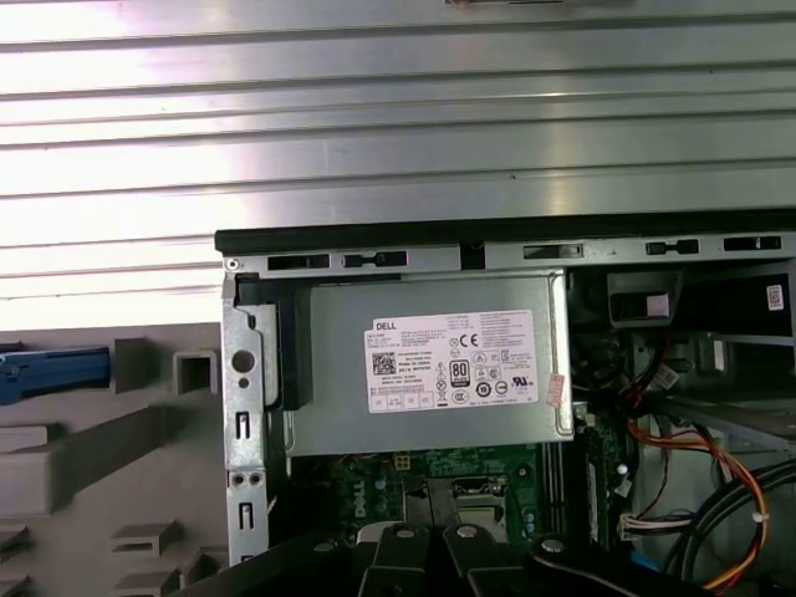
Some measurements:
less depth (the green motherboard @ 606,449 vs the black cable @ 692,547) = the black cable
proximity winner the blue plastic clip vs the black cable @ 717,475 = the blue plastic clip
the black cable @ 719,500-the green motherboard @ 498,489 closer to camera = the black cable
